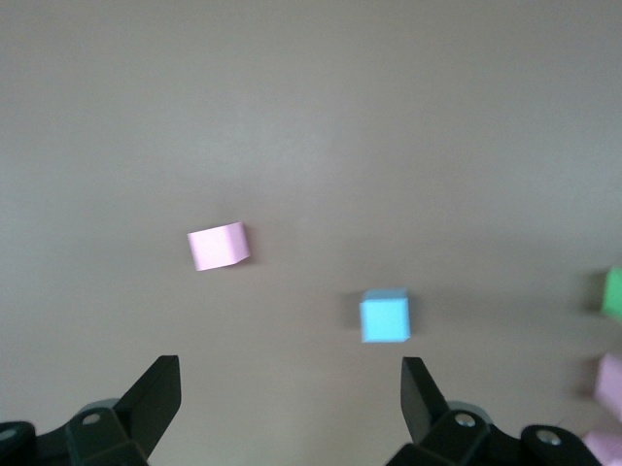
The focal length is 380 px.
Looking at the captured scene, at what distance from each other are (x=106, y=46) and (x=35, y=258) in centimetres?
41.5

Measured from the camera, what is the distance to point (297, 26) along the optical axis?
0.565 m

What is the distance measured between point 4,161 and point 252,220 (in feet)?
1.626

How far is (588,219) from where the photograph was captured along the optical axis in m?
0.524

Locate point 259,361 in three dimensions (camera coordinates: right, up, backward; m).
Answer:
(-0.094, -0.216, -0.651)

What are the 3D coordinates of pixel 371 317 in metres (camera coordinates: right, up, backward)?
(0.082, -0.116, -0.539)

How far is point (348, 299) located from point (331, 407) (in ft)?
0.632

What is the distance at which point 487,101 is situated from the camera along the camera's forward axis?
52.9 centimetres

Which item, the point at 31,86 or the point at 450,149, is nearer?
the point at 450,149

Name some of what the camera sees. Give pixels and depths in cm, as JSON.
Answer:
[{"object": "spare blue cube", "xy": [386, 315], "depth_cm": 53.5}]

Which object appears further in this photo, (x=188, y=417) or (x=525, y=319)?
(x=188, y=417)

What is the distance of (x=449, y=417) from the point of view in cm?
10.8

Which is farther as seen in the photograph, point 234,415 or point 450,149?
point 234,415

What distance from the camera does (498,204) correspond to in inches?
21.43

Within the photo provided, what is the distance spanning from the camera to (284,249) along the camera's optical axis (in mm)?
615

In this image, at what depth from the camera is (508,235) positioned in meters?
0.547

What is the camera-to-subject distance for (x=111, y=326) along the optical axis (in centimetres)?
70.0

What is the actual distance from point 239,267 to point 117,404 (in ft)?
1.719
